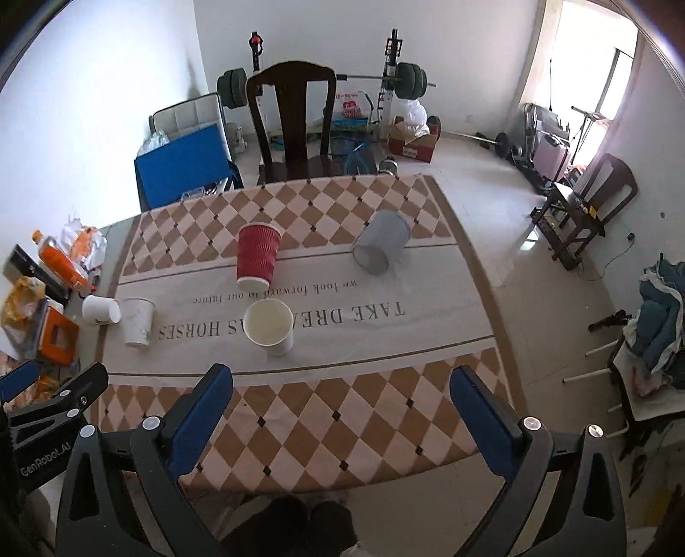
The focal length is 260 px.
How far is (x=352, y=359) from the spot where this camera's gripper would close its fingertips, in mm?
315

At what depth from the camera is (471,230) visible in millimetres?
1573

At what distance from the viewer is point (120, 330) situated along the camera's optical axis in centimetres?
43.4

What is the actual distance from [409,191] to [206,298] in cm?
55.9

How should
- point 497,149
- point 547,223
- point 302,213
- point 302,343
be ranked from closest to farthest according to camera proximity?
1. point 302,343
2. point 302,213
3. point 547,223
4. point 497,149

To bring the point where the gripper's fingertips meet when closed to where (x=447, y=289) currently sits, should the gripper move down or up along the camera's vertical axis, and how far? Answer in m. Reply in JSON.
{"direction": "up", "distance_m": 0.040}

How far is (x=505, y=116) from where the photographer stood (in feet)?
6.543

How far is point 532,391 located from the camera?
1.028 m

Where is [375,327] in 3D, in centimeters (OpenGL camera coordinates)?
(6.2, -6.5, -46.3)

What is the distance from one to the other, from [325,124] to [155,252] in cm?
101.9

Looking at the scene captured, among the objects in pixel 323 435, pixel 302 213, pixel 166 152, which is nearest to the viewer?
pixel 323 435

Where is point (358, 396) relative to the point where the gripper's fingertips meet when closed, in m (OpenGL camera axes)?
(0.028, -0.133, -0.273)

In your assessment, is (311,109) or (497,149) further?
(497,149)

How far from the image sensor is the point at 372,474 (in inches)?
13.22

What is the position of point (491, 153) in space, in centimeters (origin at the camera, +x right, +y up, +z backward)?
(164.0, 149.8, -223.3)

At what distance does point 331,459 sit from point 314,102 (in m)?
2.335

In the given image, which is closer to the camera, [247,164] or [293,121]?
[293,121]

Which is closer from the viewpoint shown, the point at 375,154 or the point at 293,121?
the point at 293,121

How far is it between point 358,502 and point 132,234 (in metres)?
1.232

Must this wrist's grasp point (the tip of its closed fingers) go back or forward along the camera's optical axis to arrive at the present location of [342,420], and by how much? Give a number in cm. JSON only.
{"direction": "forward", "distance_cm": 25.3}

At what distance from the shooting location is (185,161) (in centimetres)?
97.6

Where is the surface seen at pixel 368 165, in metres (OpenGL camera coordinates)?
(0.195, 0.862, -1.661)

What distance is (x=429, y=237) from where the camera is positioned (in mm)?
574

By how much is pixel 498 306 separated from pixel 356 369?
0.331m

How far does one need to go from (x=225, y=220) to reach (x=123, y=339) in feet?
1.233

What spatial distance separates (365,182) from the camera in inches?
26.12

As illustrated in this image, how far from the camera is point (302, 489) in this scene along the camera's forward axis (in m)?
0.322
